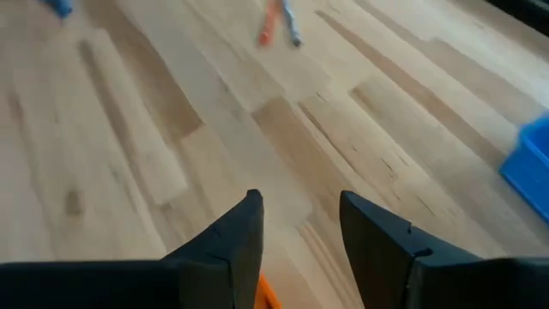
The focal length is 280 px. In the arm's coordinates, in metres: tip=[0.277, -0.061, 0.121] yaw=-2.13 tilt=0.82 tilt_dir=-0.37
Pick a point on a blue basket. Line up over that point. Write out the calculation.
Blue basket: pixel (525, 167)
Spot straight below the gripper: (324, 245)
Gap right in the picture ≈ 0.144 m
Gap up in the picture ≈ 0.044 m
Picture right, in the arm's axes = (cos(yaw), sin(yaw)) = (cos(-2.13), sin(-2.13)) = (-0.531, -0.848)
Picture up, in the arm's axes = (-sin(yaw), cos(yaw)) = (0.848, -0.531)
Move = gap right * picture right + gap up * picture up = 0.144 * (-0.531, -0.848) + 0.044 * (0.848, -0.531) = (-0.039, -0.145) m
Target = tip + move = (0.277, -0.061) + (-0.039, -0.145) = (0.238, -0.206) m
Length of the move = sqrt((-0.039)^2 + (-0.145)^2) = 0.150 m
Lined up to begin with (within 0.02 m)? 0.150 >= 0.02, so no
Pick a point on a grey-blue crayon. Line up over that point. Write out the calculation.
Grey-blue crayon: pixel (290, 17)
Spot straight below the gripper: (324, 245)
Gap right in the picture ≈ -0.022 m
Gap up in the picture ≈ 0.254 m
Picture right, in the arm's axes = (cos(yaw), sin(yaw)) = (cos(-2.13), sin(-2.13)) = (-0.531, -0.848)
Picture up, in the arm's axes = (-sin(yaw), cos(yaw)) = (0.848, -0.531)
Move = gap right * picture right + gap up * picture up = -0.022 * (-0.531, -0.848) + 0.254 * (0.848, -0.531) = (0.227, -0.116) m
Target = tip + move = (0.277, -0.061) + (0.227, -0.116) = (0.504, -0.177) m
Length of the move = sqrt(0.227^2 + (-0.116)^2) = 0.255 m
Lined up to begin with (within 0.02 m)? 0.255 >= 0.02, so no
